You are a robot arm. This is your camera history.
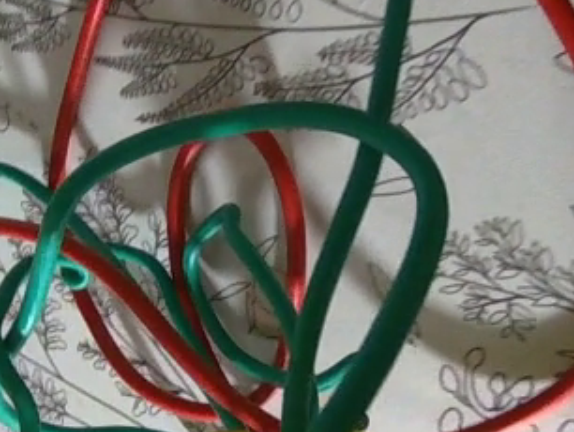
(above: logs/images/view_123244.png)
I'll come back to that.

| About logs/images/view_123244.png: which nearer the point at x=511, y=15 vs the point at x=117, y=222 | point at x=511, y=15 |
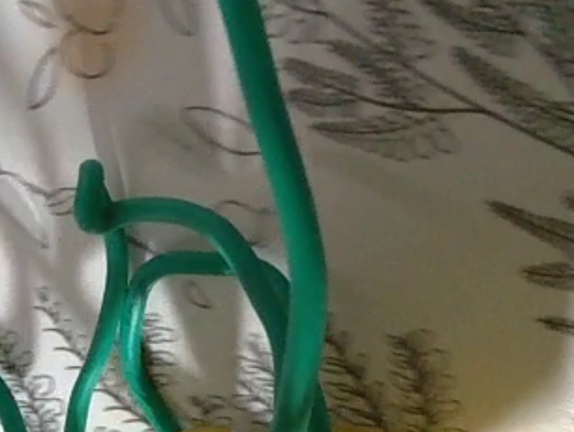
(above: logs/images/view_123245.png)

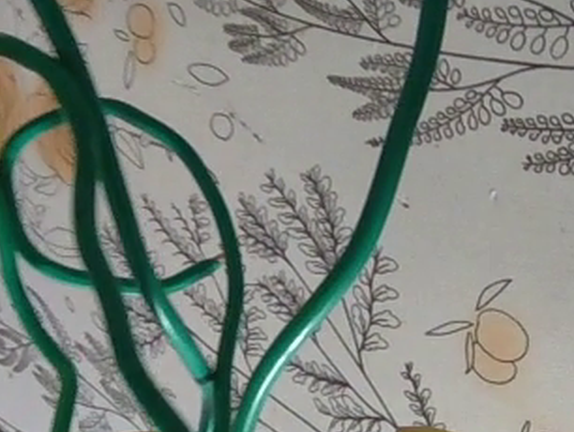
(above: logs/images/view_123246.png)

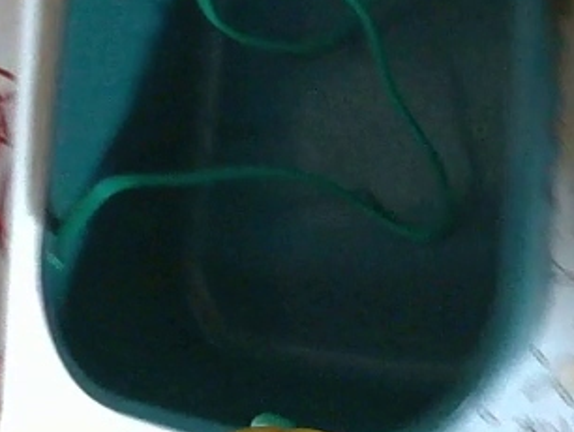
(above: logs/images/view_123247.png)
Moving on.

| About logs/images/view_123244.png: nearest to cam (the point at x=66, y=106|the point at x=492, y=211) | point at x=492, y=211 |
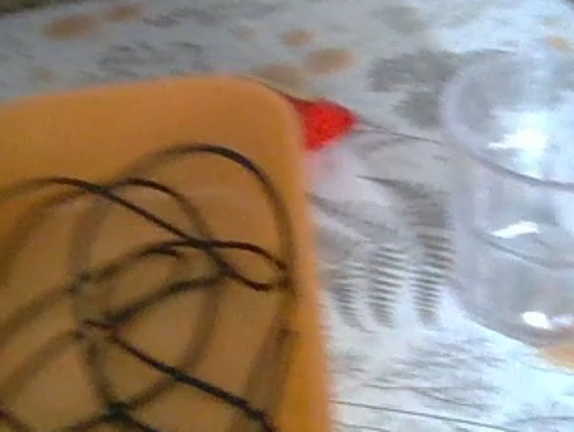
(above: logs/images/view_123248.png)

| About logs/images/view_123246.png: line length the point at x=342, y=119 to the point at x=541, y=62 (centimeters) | 3.7 |
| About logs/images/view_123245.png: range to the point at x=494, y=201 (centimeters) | 7.8 |
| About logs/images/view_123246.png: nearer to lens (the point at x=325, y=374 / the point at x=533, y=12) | point at x=533, y=12 |
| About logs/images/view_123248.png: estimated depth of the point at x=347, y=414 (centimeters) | 27.5 |
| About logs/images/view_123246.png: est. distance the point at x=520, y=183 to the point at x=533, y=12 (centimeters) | 2.6 |
